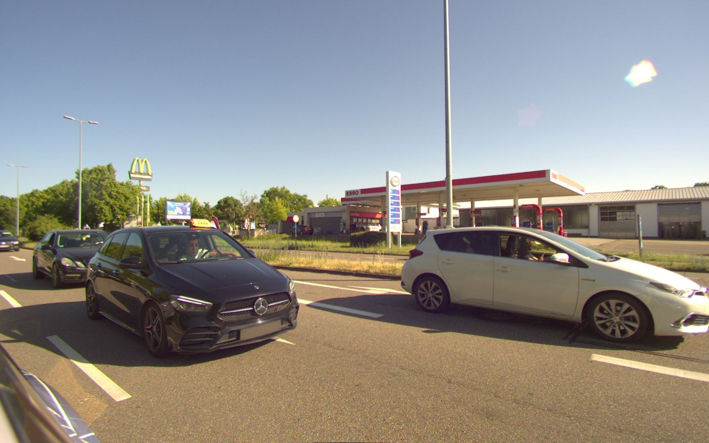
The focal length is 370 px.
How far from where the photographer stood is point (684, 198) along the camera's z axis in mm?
42310

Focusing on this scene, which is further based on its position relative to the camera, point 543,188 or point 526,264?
point 543,188

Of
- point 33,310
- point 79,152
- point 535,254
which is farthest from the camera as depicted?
point 79,152

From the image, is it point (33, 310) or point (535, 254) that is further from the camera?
point (33, 310)

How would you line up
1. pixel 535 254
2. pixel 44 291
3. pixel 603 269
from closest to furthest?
pixel 603 269
pixel 535 254
pixel 44 291

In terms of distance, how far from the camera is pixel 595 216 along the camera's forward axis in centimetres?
4821

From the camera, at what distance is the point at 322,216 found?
58.2 metres

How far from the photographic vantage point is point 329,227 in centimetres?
5734

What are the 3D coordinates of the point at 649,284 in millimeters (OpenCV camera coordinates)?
(3804, 793, 4668)

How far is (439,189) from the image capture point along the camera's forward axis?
123 feet

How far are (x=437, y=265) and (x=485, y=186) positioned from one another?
100ft

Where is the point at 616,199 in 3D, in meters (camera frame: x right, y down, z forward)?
(35.01, -2.66, 48.28)

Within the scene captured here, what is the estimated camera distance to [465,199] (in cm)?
4774

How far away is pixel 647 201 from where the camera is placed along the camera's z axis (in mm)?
44451

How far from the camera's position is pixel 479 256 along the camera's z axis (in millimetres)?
5755

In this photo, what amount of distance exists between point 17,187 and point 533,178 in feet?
212

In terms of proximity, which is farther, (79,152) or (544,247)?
(79,152)

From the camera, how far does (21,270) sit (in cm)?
1393

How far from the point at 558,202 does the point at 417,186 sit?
86.5ft

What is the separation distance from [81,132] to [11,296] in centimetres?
2733

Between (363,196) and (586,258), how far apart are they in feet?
128

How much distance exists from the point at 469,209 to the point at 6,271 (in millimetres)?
55884

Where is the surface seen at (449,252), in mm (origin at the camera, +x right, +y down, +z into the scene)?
(1664, 520, 6114)
